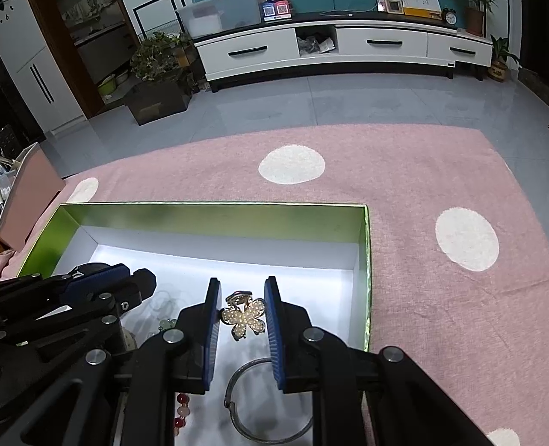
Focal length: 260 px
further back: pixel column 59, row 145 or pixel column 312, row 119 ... Pixel column 59, row 145.
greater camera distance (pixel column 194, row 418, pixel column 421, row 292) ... Pixel column 421, row 292.
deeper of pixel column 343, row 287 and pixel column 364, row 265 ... Pixel column 343, row 287.
